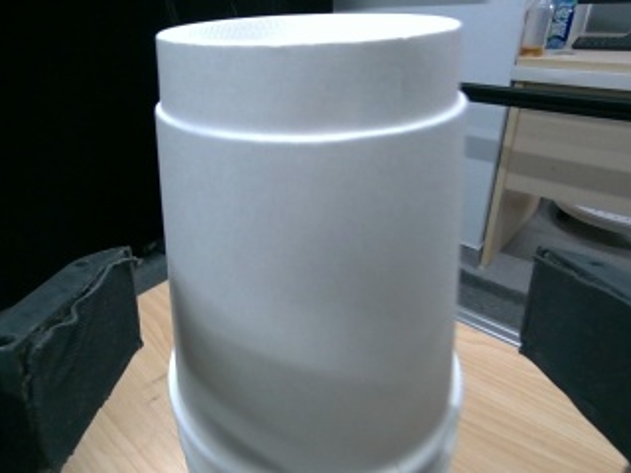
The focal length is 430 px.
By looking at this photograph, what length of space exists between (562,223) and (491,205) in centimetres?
58.4

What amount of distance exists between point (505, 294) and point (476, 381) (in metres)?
1.092

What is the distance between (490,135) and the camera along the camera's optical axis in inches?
54.31

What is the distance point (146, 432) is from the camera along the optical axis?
38.8cm

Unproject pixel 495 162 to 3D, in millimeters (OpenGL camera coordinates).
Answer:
(576, 237, -1400)

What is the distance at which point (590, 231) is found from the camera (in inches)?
70.22

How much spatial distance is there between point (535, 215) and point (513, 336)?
1.612 meters

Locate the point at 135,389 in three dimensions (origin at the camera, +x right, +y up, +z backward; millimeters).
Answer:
(-186, -158, -431)

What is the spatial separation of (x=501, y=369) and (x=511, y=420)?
6.3 centimetres

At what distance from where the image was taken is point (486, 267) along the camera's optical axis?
1.579 metres

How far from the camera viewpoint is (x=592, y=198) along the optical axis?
4.203ft

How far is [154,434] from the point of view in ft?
1.265

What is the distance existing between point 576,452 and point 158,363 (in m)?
0.405

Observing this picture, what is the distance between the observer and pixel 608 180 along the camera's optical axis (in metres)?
1.242

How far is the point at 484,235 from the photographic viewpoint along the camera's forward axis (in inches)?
59.96

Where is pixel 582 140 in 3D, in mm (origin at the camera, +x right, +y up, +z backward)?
(757, 272, -1250)

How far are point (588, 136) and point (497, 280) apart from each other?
52.4 centimetres

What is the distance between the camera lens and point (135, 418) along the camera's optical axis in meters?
0.401
